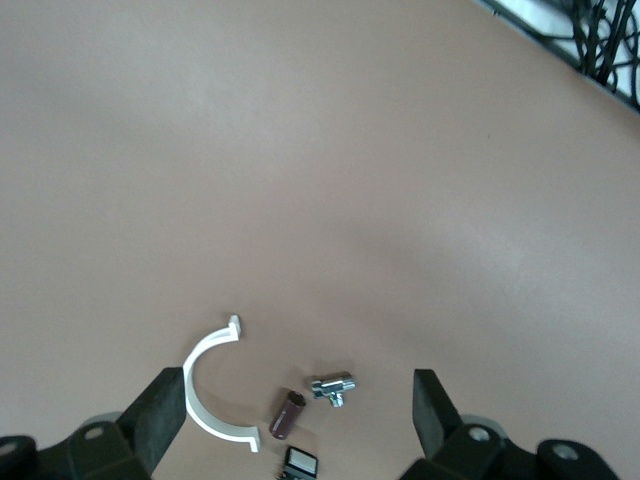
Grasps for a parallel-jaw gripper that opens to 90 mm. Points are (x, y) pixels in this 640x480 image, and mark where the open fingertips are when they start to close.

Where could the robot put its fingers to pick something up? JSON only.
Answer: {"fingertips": [[316, 365], [346, 409]]}

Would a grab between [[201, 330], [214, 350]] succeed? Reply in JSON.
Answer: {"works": true}

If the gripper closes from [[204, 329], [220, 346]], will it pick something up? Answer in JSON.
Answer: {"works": true}

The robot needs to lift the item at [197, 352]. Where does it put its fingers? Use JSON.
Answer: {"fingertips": [[203, 328], [220, 346]]}

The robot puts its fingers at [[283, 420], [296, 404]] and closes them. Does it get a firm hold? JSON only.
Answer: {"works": false, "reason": "too_narrow"}

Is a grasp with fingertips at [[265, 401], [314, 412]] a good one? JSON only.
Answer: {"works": true}

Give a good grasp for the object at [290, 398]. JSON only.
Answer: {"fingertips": [[272, 404], [302, 418]]}

